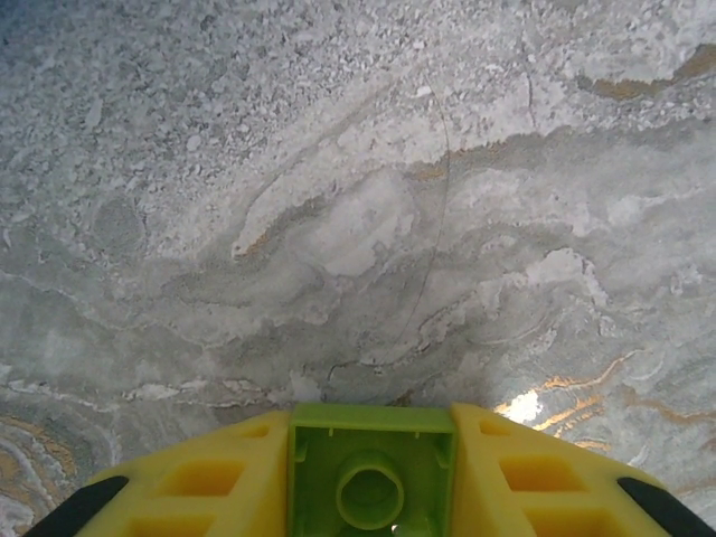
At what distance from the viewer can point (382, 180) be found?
0.092 m

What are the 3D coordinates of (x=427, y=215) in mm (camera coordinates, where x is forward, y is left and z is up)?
(93, -14, 11)

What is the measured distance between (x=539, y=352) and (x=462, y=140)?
4.9 cm

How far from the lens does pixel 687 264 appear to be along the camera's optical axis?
3.77 inches

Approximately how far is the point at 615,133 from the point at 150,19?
0.325ft

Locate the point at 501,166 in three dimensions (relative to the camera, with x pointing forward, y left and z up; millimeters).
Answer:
(92, -29, 22)

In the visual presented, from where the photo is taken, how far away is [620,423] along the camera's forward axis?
98 mm

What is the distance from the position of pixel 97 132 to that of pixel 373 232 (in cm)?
6.0

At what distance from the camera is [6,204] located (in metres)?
0.089

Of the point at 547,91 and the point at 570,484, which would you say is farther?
the point at 547,91

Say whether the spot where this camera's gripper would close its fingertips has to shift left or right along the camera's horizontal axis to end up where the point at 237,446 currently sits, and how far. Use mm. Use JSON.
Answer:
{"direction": "left", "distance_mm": 22}

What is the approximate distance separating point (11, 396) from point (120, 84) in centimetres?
6.9

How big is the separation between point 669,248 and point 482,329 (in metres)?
0.045

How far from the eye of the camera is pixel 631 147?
0.093 meters

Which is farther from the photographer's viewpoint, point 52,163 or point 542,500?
point 52,163

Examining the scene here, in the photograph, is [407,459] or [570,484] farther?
[407,459]

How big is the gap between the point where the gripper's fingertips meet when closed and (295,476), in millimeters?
17

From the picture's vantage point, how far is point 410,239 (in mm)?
93

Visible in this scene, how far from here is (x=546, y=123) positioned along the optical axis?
0.092 meters

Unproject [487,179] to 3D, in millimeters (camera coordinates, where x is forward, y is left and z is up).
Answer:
(93, -26, 19)

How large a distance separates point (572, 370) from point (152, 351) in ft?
0.299

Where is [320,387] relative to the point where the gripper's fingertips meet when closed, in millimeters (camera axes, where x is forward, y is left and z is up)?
(2, 11, 9)

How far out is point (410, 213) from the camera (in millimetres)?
92

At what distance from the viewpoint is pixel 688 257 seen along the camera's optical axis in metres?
0.096
